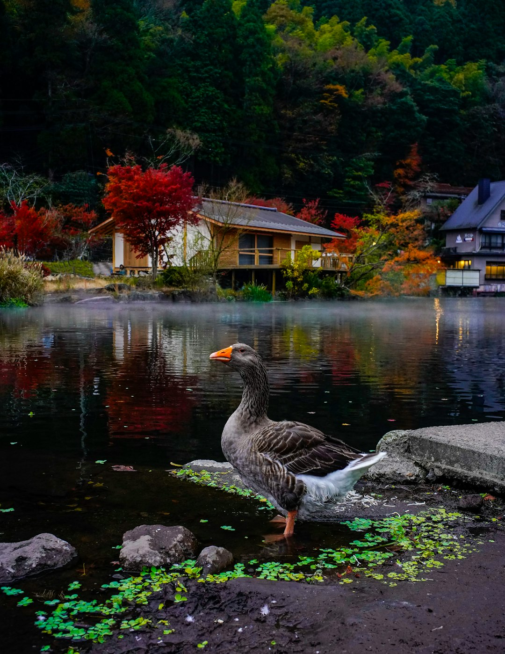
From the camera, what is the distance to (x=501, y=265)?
5881cm

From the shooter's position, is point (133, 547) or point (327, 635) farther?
point (133, 547)

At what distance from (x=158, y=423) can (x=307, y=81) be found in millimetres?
59037

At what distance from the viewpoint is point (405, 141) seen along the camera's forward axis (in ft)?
212

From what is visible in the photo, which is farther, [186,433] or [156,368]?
[156,368]

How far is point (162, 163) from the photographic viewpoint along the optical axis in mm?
41250

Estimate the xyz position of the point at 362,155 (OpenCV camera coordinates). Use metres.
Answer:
(10.58, -16.58, 61.44)

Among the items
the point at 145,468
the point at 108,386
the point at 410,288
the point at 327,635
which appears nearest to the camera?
the point at 327,635

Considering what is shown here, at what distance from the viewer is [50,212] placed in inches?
1474

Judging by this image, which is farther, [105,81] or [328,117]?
[328,117]

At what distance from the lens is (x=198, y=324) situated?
822 inches

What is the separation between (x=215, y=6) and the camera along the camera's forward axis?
186 feet

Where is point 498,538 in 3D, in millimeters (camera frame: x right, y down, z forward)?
(1622, 1396, 4203)

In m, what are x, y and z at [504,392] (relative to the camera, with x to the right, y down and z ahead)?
(3.82, 0.99, 9.66)

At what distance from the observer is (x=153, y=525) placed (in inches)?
166

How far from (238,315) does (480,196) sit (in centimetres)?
4176

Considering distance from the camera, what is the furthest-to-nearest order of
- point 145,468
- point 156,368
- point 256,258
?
point 256,258, point 156,368, point 145,468

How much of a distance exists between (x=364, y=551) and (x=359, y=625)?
102 centimetres

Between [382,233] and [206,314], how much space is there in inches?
929

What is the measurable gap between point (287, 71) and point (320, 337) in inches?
1981

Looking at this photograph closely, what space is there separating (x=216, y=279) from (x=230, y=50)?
1097 inches

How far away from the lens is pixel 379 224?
5388cm

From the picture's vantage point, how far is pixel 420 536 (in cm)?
426
